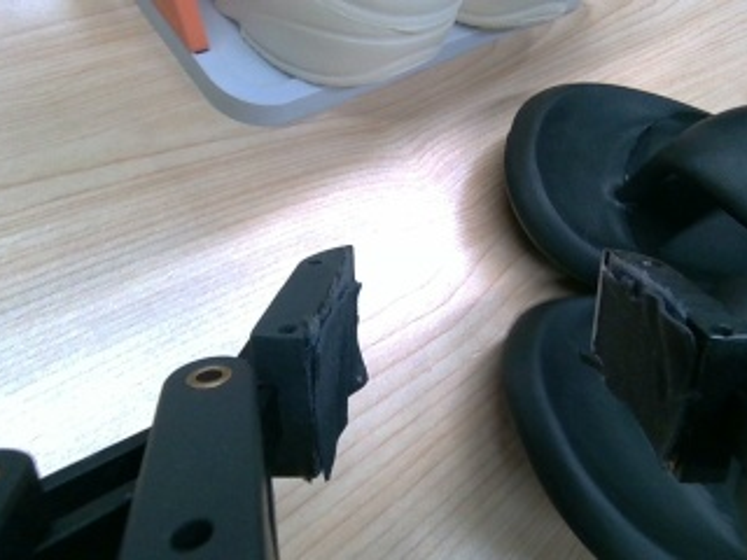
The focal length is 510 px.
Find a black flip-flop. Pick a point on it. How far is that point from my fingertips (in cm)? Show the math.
Where the fingertips would meet: at (472, 289), depth ~ 11.2 cm
Black flip-flop: at (645, 176), depth ~ 21.8 cm
Ahead = object depth - fingertip depth = 21.8 - 11.2 = 10.6 cm
Right of the fingertips ~ 8.4 cm
Down from the fingertips ~ -4.7 cm
Distance = sqrt(ahead**2 + right**2 + down**2) = sqrt(10.6**2 + 8.4**2 + (-4.7)**2) = 14.3 cm
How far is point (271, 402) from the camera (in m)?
0.073
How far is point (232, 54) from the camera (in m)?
0.187
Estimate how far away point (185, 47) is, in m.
0.181
